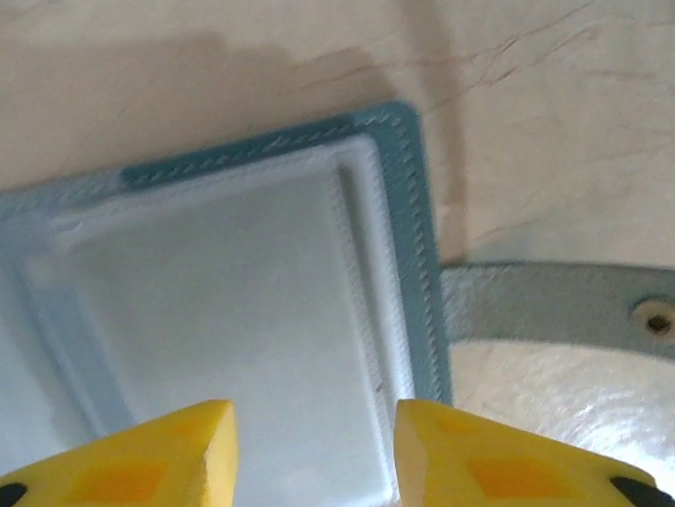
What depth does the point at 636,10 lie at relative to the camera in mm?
108

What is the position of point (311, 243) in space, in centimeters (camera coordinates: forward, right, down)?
(10.6, -0.5, -0.2)

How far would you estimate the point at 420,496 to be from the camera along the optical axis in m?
0.08

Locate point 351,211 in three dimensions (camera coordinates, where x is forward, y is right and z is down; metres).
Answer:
(0.109, 0.003, -0.009)

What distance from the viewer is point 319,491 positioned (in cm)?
13.3

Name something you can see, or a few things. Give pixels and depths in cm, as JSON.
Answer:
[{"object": "pale card", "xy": [226, 320], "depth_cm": 10.6}]

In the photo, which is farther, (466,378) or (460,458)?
(466,378)

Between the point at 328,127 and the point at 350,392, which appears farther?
the point at 350,392

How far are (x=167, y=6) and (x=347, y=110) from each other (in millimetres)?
38

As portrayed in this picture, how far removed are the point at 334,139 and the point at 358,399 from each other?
0.199 feet

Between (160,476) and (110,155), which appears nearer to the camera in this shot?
(160,476)

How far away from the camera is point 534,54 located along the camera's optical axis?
0.351 feet

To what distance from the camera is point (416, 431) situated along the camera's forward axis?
0.08 meters

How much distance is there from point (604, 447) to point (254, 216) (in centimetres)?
13.4

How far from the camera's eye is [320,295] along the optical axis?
111 millimetres

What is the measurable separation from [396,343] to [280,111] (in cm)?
5.9

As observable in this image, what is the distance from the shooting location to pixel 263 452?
4.86 inches

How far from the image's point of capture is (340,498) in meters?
0.14
